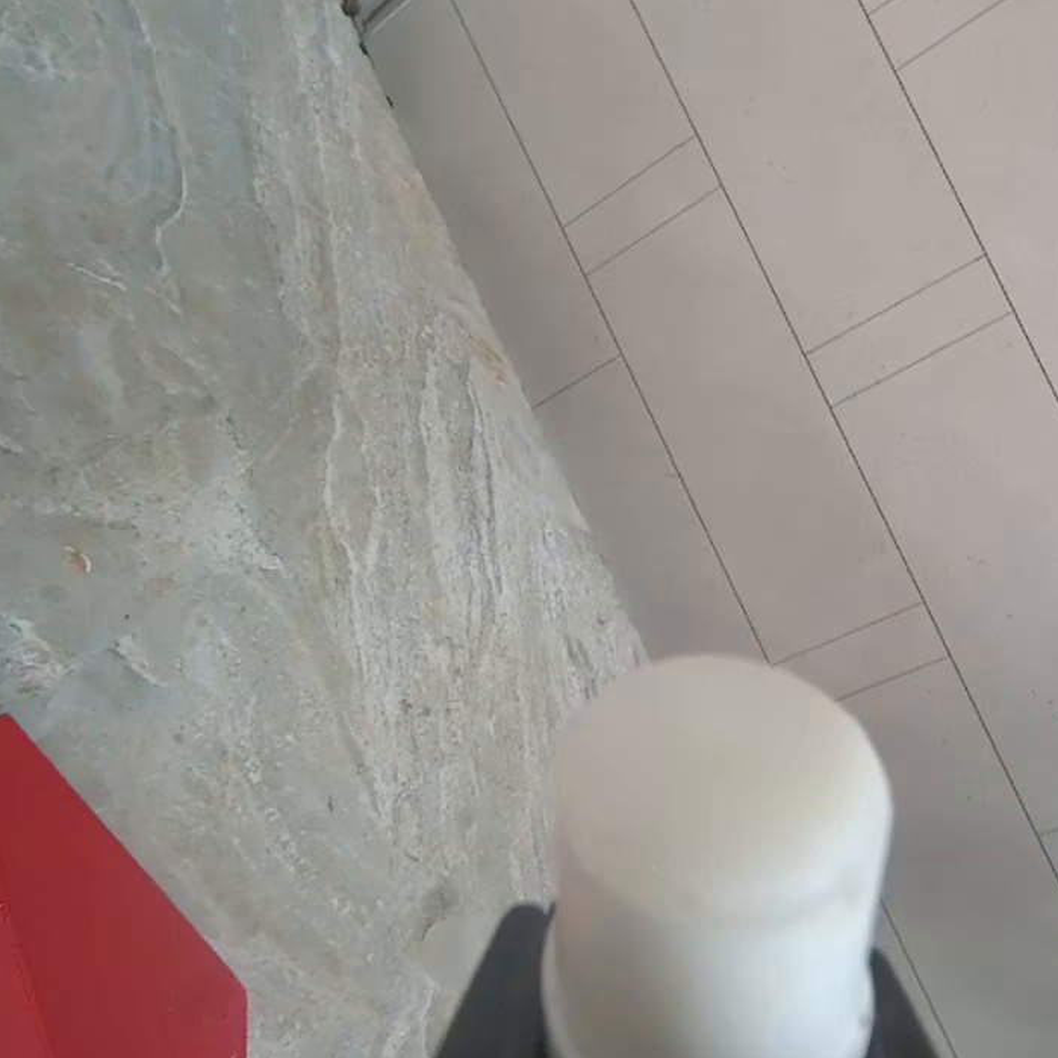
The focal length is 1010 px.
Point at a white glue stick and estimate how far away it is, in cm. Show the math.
Pixel: (715, 878)
Edge pixels: (546, 937), (871, 956)
Span in pixels = √((871 − 546)² + (956 − 937)²) = 326 px
True span ≈ 2.2 cm
Distance from the camera = focal length × true span / span in pixels = 1010 × 2.2 / 326 = 6.8 cm
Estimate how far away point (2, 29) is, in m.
0.467
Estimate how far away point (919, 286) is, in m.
0.656
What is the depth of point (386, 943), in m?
0.434
